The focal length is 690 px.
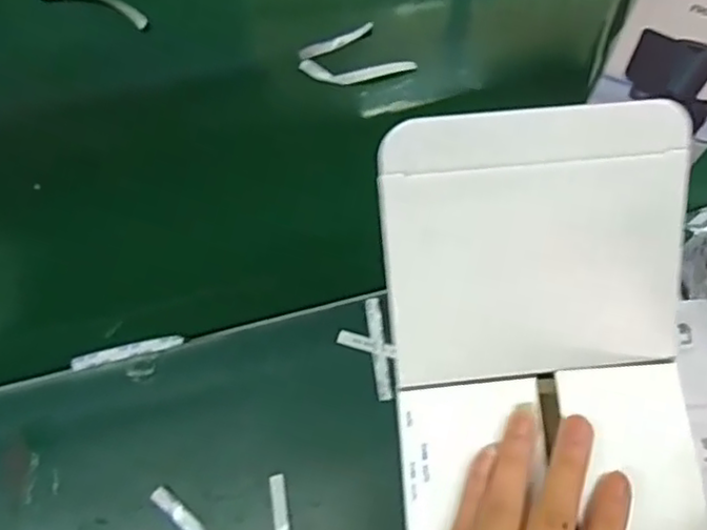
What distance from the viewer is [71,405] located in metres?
0.60

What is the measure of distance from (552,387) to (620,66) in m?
0.32

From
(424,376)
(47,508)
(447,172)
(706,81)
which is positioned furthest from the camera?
(47,508)

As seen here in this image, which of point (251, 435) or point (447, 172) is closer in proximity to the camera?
point (447, 172)

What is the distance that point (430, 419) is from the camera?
34.8 centimetres

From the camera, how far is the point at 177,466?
0.59 metres

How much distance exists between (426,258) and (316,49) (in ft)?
1.45

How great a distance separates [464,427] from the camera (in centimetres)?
34.3

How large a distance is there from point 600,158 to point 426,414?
0.503ft

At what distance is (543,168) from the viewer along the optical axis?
31.7 centimetres

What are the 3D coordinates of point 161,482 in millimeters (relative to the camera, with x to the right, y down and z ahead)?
(-149, 173, 587)

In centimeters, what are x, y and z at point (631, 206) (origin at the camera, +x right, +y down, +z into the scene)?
(13.5, -2.8, 31.4)

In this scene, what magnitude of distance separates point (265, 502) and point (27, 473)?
188mm

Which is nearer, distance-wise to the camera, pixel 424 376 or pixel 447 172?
pixel 447 172

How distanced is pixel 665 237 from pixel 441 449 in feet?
0.50

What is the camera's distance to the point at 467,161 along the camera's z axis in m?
0.32

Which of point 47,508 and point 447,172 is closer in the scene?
point 447,172

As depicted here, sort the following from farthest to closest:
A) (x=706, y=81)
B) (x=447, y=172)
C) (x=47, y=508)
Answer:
1. (x=47, y=508)
2. (x=706, y=81)
3. (x=447, y=172)

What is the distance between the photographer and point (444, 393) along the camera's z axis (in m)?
0.35

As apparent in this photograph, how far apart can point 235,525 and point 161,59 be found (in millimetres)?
661

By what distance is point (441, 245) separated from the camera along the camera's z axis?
0.33 metres

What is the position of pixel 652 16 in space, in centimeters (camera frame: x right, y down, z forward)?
(21.8, -18.1, 46.5)

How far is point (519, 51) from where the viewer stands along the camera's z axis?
5.851ft
